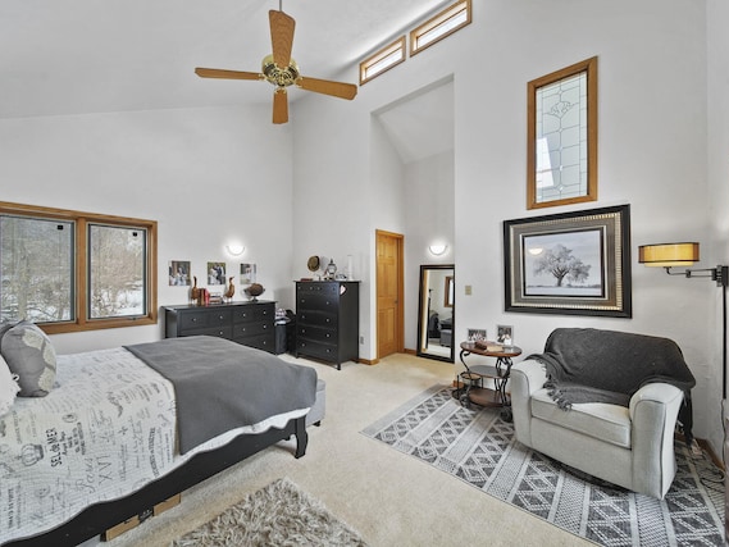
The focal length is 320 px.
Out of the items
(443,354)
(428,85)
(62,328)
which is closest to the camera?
(62,328)

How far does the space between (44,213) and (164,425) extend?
125 inches

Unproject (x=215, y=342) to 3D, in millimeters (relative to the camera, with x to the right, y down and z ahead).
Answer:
(-1348, 623, 2800)

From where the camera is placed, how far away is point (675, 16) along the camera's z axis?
9.08 ft

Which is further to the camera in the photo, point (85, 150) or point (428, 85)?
point (428, 85)

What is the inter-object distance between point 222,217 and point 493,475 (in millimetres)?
4609

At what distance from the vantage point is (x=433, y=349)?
5.32 metres

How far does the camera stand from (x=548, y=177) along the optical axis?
11.2 ft

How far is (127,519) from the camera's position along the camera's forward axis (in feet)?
5.17

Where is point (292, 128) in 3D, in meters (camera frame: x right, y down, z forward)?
(-1.36, -2.72, 5.90)

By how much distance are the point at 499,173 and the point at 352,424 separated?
121 inches

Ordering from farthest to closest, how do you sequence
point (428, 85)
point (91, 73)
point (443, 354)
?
point (443, 354)
point (428, 85)
point (91, 73)

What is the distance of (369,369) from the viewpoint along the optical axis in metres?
4.62

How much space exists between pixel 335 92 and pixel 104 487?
3191mm

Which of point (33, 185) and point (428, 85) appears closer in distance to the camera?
point (33, 185)

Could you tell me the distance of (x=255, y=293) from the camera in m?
4.97

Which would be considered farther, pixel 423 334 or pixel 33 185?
pixel 423 334

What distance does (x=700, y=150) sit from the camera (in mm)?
2680

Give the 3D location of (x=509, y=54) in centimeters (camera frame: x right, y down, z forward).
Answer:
(159, -243, 363)

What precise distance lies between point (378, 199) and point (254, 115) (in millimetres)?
2521

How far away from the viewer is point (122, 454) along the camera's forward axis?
149 cm

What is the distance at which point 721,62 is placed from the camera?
239cm

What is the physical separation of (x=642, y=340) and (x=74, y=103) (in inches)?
222
